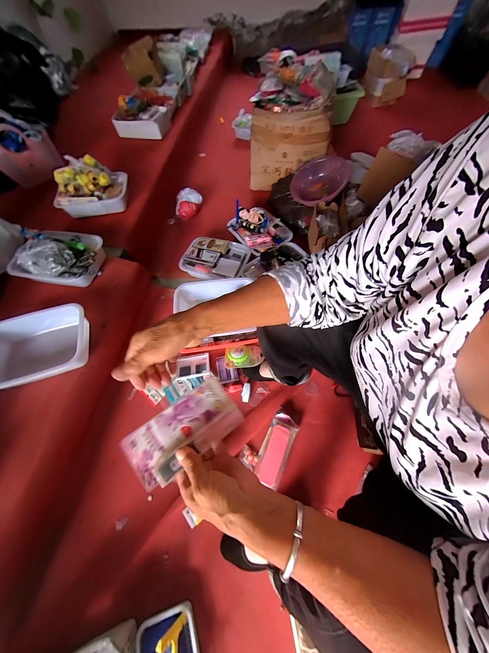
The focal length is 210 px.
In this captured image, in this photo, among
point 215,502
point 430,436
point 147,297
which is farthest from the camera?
point 147,297

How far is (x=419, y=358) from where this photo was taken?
0.676 feet

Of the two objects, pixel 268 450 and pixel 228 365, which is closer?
pixel 268 450

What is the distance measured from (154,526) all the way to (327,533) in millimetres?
627

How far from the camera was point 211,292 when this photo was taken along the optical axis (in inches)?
30.58

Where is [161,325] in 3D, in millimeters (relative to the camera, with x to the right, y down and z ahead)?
(-102, -1, 259)

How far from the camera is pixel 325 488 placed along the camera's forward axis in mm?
599

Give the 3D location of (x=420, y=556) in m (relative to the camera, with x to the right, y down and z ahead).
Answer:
(0.178, 0.233, 0.212)

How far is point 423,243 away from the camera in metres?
0.18

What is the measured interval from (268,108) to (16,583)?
1.75m

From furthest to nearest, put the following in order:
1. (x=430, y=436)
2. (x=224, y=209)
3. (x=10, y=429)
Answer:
(x=224, y=209)
(x=10, y=429)
(x=430, y=436)

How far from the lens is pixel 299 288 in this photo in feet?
0.97

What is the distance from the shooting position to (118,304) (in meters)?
0.80

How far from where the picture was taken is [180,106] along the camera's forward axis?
1.35 meters

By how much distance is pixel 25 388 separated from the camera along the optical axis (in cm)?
60.3

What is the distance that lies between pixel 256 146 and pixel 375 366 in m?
1.23

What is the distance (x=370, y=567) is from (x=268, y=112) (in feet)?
4.49

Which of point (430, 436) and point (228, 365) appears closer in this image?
point (430, 436)

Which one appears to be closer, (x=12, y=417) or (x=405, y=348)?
(x=405, y=348)

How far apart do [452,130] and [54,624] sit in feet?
11.16

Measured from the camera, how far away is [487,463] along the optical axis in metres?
0.15

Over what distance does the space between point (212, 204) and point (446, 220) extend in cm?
129.8

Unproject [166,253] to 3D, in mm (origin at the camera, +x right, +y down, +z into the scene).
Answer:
(-500, -464, 1341)
